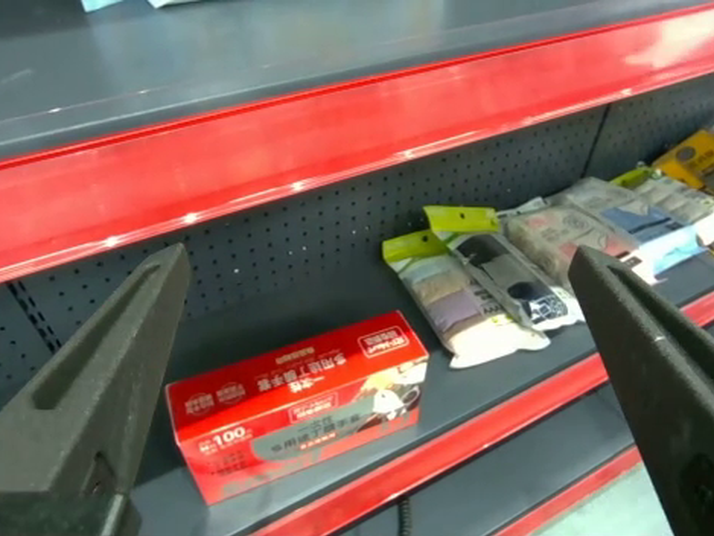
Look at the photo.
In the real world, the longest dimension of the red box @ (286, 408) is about 236 mm.
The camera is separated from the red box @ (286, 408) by 441 mm.
